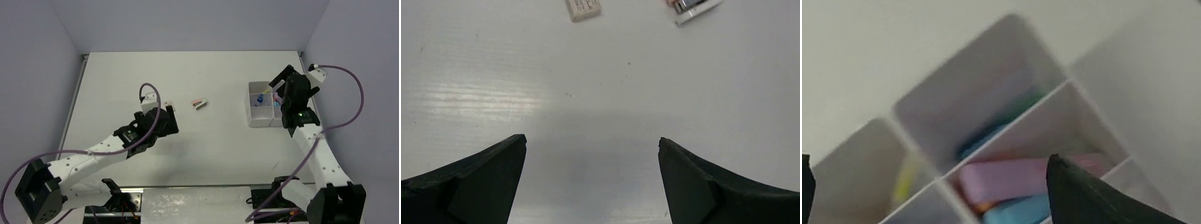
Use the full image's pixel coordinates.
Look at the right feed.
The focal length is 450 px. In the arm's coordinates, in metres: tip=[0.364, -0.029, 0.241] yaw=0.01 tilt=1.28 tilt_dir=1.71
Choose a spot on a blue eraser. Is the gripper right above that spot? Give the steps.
Blue eraser: at (1023, 219)
Spot straight below the gripper: (1027, 217)
Error right in the image ~ -0.003 m
Error up in the image ~ -0.001 m
Image right, in the arm's axes = (cos(yaw), sin(yaw)) = (cos(0.01), sin(0.01)) = (1.000, 0.010)
Image up, in the arm's axes = (-sin(yaw), cos(yaw)) = (-0.010, 1.000)
Move = error right * image right + error up * image up = -0.003 * (1.000, 0.010) + (-0.001) * (-0.010, 1.000) = (-0.003, -0.001) m
New position = tip + move = (0.364, -0.029) + (-0.003, -0.001) = (0.361, -0.030) m
Length of the move = sqrt((-0.003)**2 + (-0.001)**2) = 0.003 m
Lined up (within 0.02 m)? 0.003 < 0.02, so yes
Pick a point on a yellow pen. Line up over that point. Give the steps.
Yellow pen: at (907, 177)
Spot straight below the gripper: (1027, 217)
Error right in the image ~ -0.064 m
Error up in the image ~ 0.024 m
Image right, in the arm's axes = (cos(yaw), sin(yaw)) = (cos(0.01), sin(0.01)) = (1.000, 0.010)
Image up, in the arm's axes = (-sin(yaw), cos(yaw)) = (-0.010, 1.000)
Move = error right * image right + error up * image up = -0.064 * (1.000, 0.010) + 0.024 * (-0.010, 1.000) = (-0.064, 0.023) m
New position = tip + move = (0.364, -0.029) + (-0.064, 0.023) = (0.300, -0.006) m
Length of the move = sqrt((-0.064)**2 + 0.023**2) = 0.068 m
Lined up before moving (within 0.02 m)? 0.068 >= 0.02, so no
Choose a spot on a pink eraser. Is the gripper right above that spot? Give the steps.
Pink eraser: at (1010, 180)
Spot straight below the gripper: (1027, 217)
Error right in the image ~ -0.005 m
Error up in the image ~ 0.020 m
Image right, in the arm's axes = (cos(yaw), sin(yaw)) = (cos(0.01), sin(0.01)) = (1.000, 0.010)
Image up, in the arm's axes = (-sin(yaw), cos(yaw)) = (-0.010, 1.000)
Move = error right * image right + error up * image up = -0.005 * (1.000, 0.010) + 0.020 * (-0.010, 1.000) = (-0.005, 0.020) m
New position = tip + move = (0.364, -0.029) + (-0.005, 0.020) = (0.359, -0.009) m
Length of the move = sqrt((-0.005)**2 + 0.020**2) = 0.021 m
Lined up (within 0.02 m)? 0.021 >= 0.02, so no
